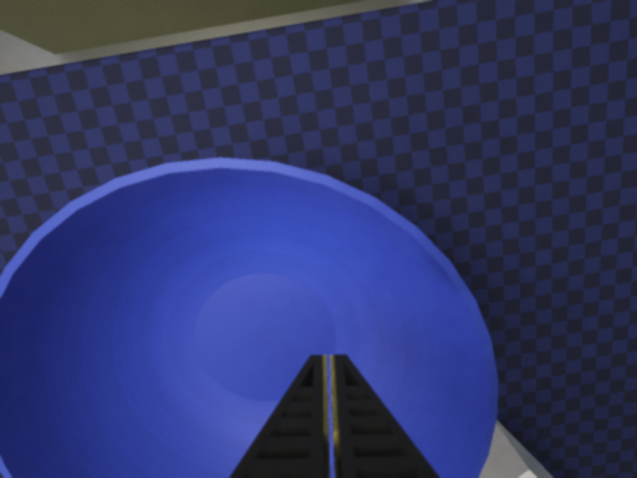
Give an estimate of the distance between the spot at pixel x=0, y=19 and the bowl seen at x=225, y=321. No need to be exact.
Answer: 96 centimetres
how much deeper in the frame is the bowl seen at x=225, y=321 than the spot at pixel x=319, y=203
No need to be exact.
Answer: 5 centimetres
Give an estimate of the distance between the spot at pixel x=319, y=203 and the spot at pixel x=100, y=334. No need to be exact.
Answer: 12 centimetres
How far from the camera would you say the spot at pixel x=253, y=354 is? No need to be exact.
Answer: 17 centimetres
